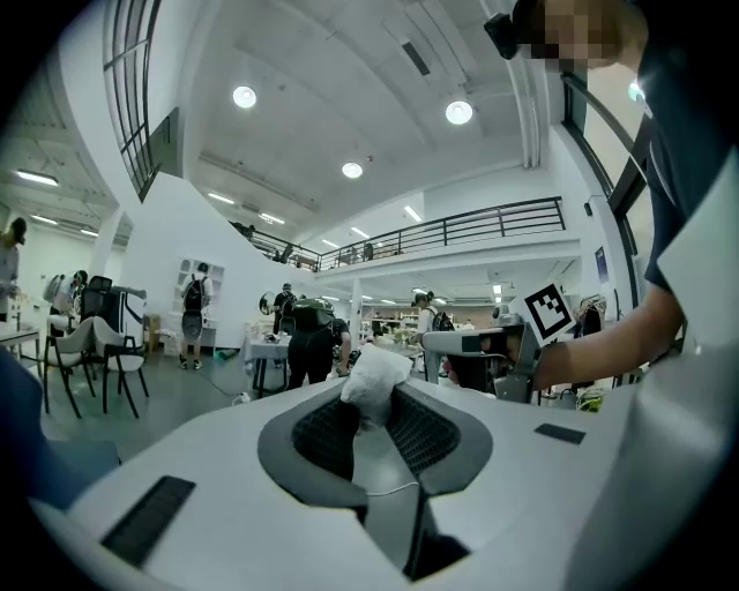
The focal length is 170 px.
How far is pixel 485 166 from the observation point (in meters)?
3.981

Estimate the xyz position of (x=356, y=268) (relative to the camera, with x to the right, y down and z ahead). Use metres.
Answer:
(-0.538, -0.881, 6.069)

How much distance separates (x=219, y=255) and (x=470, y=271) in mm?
6511

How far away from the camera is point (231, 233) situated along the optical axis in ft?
12.427

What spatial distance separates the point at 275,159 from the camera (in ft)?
16.836

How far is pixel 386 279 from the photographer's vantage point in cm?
589.7

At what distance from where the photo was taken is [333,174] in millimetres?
6146

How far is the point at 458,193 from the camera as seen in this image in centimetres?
461.7

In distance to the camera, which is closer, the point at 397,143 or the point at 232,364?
the point at 232,364

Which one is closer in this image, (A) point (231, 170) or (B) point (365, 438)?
(B) point (365, 438)

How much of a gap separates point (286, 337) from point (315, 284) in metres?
5.701

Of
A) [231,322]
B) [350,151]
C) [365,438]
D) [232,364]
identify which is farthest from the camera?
[350,151]

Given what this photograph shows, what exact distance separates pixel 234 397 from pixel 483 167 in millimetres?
7652

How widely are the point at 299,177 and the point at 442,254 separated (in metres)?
6.502

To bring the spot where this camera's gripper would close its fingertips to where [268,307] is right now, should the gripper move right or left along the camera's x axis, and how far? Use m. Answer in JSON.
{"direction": "left", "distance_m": 3.104}

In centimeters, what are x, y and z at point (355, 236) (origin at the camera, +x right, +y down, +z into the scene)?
(-97.5, -340.2, 1002.4)

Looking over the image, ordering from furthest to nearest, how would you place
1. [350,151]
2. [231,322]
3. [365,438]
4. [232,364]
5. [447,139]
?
[350,151], [447,139], [231,322], [232,364], [365,438]

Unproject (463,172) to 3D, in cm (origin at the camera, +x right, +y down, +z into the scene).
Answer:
(284.9, -375.1, 441.2)

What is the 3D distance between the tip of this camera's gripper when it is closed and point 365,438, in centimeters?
210.5

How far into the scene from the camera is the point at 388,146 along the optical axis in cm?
476.2

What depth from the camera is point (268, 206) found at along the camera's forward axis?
26.001 feet

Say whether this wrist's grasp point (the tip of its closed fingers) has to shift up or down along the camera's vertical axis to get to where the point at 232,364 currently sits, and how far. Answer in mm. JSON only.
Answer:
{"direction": "down", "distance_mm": 1447}

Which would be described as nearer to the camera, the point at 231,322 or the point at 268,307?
the point at 231,322

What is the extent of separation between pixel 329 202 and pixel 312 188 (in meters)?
1.204

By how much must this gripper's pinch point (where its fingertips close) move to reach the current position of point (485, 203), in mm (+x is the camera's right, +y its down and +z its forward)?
(3175, -2565, 3956)

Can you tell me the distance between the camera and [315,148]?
4868mm

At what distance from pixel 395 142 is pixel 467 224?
3.550 meters
